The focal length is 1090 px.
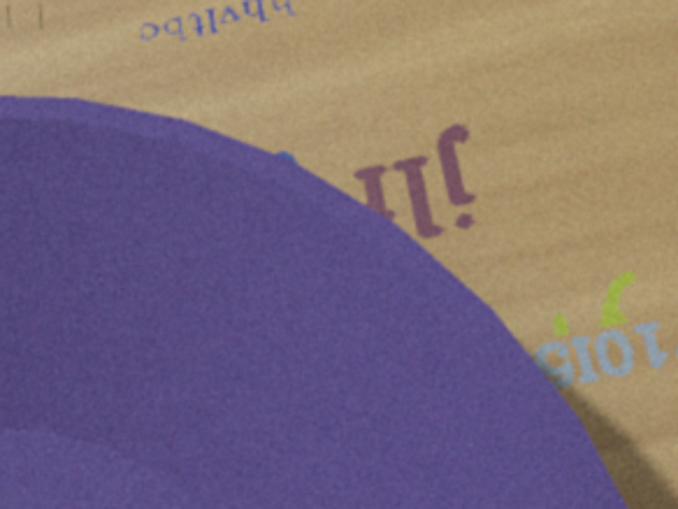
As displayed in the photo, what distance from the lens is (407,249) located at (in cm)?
11.2

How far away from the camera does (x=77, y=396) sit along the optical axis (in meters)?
0.13

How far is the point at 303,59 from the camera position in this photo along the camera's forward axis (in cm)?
15.2

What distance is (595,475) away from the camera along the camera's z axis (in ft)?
0.33

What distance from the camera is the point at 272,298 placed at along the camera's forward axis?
0.12 metres

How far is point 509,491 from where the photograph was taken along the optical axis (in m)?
0.10

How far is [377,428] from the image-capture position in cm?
11.3

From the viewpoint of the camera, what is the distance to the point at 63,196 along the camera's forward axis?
0.13m
